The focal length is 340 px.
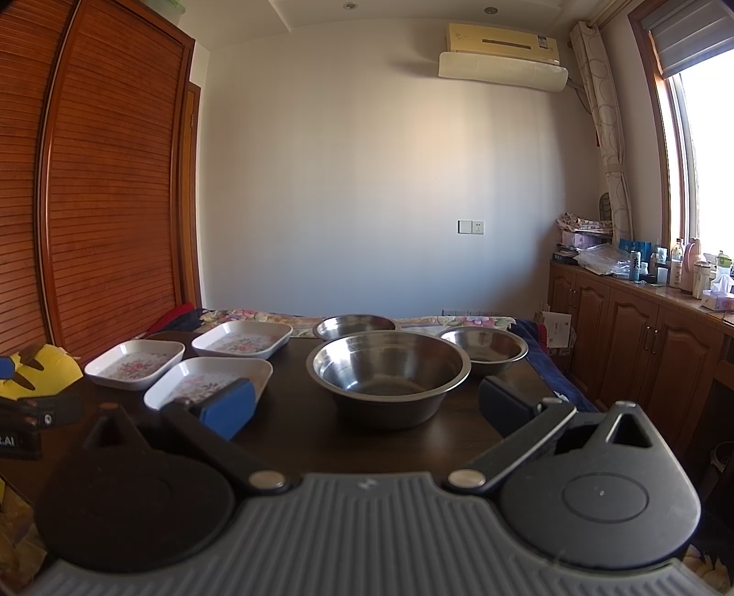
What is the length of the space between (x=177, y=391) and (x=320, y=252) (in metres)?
1.978

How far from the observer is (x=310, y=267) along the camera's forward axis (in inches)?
92.02

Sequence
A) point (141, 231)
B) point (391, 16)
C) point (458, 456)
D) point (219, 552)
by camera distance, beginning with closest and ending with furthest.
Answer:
point (219, 552) → point (458, 456) → point (141, 231) → point (391, 16)

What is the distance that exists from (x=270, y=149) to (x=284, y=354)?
6.906 ft

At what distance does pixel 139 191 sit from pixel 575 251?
2346 mm

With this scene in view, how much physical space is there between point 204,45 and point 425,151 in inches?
79.05

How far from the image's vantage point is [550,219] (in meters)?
2.105

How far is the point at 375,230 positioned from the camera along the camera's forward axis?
88.59 inches

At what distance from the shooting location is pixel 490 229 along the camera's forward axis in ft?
7.131

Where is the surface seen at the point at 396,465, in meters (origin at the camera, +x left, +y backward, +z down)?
(-0.025, -0.279, 0.148)

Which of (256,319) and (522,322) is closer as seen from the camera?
(522,322)

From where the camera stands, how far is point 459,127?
6.713 feet

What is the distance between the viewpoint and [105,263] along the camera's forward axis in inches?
36.06

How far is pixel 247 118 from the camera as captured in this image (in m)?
2.146

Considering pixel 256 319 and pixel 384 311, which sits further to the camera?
pixel 384 311

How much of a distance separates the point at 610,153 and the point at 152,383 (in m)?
2.413

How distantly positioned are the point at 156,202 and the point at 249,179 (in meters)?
1.161

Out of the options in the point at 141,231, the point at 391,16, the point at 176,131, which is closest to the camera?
the point at 141,231

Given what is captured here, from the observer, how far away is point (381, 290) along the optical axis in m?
2.328

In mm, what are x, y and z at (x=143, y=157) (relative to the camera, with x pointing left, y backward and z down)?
(894, -1048, -569)

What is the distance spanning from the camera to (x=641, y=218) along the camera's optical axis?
1515 mm

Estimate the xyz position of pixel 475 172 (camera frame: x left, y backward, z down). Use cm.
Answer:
(-72.2, -210.3, -86.3)

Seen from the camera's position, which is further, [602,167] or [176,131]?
[602,167]
